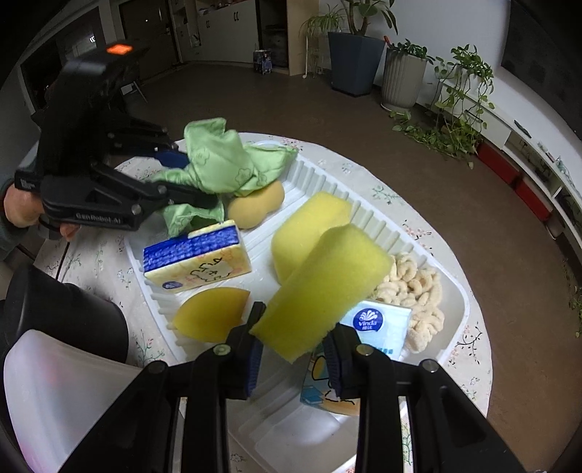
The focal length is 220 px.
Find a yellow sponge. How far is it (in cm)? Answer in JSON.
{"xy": [346, 265], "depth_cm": 8.9}
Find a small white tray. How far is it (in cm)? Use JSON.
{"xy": [287, 436], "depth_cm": 12.2}
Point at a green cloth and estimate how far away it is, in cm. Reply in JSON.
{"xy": [223, 165], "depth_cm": 15.6}
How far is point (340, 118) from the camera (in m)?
1.185
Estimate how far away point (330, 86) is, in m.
1.499
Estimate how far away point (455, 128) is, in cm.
90.0
